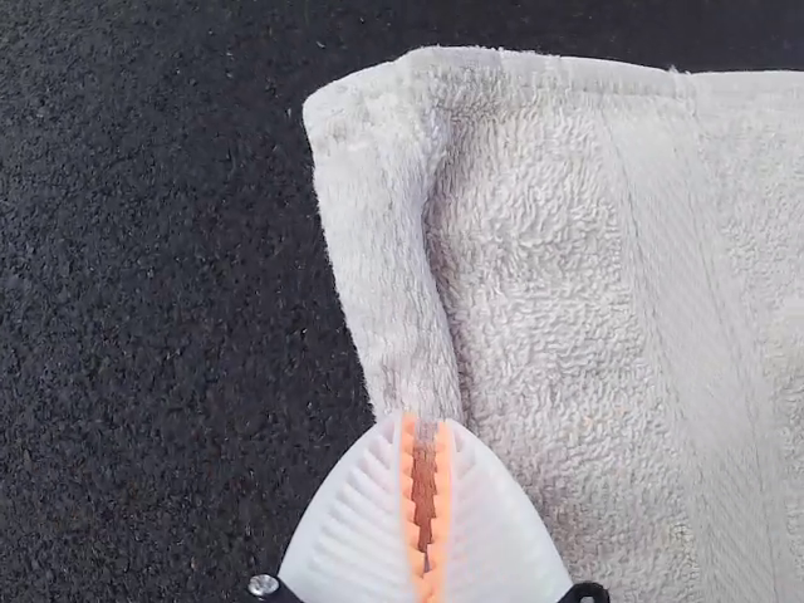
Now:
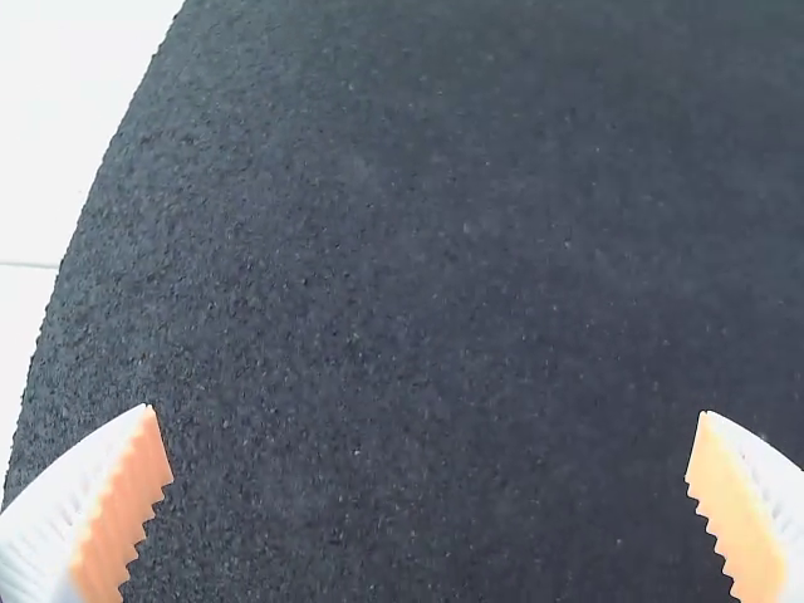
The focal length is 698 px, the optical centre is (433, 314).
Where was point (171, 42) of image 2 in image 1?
out of view
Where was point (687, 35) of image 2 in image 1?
out of view
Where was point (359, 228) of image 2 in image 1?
out of view
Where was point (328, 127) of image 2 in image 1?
out of view
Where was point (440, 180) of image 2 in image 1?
out of view
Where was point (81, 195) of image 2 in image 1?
out of view
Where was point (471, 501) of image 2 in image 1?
out of view
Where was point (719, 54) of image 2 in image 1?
out of view
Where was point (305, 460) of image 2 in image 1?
out of view
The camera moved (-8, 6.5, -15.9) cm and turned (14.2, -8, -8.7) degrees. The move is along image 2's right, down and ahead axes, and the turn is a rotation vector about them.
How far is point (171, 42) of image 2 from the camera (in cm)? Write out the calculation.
In image 1: out of view, so can't triangulate
Depth by eye ≈ 32.3 cm
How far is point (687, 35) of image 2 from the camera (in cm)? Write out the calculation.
In image 1: out of view, so can't triangulate
Depth by eye ≈ 35.5 cm
